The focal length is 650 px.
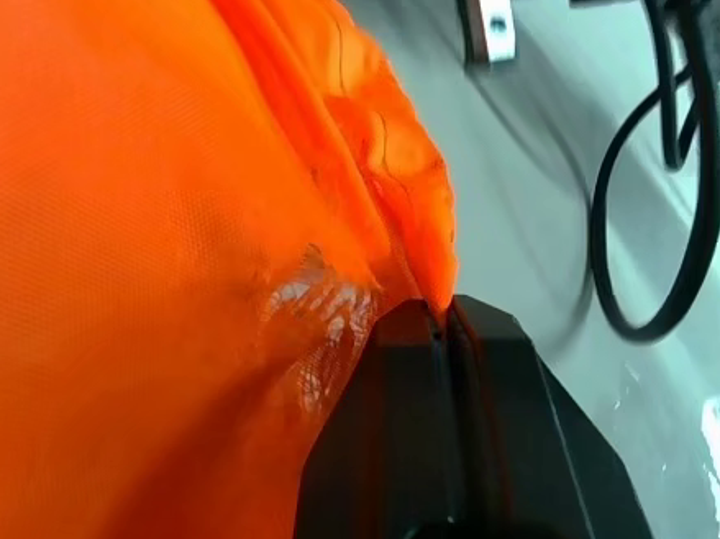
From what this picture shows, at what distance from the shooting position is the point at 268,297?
0.303ft

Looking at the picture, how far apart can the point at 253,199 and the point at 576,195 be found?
0.583ft

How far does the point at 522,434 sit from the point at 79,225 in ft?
0.191

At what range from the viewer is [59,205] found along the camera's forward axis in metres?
0.081

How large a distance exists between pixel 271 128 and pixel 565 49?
22.9cm

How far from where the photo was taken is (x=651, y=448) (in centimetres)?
20.9

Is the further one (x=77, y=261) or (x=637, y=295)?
(x=637, y=295)

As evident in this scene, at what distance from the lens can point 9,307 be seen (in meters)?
0.079

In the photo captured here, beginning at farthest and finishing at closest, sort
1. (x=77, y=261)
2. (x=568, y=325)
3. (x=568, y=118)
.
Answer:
1. (x=568, y=118)
2. (x=568, y=325)
3. (x=77, y=261)

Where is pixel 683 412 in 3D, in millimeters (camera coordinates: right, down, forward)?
(118, 52, 233)

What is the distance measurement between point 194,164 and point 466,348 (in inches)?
1.79

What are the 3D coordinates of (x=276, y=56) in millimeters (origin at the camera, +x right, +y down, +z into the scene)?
(-14, -36, 108)

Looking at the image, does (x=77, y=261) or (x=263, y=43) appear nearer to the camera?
(x=77, y=261)

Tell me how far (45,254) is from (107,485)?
29mm

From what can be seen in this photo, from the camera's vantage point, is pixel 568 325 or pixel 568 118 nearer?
pixel 568 325

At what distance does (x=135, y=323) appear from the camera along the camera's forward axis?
0.082 meters

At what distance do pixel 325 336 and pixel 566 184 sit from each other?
6.77 inches

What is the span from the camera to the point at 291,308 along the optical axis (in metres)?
0.094

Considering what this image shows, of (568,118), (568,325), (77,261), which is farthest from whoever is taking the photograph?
(568,118)

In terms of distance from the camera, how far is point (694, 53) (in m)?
0.132

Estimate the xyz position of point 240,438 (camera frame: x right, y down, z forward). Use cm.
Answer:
(-1.6, 2.3, 8.7)

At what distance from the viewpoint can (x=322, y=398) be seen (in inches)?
3.67

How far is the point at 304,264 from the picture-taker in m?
0.097
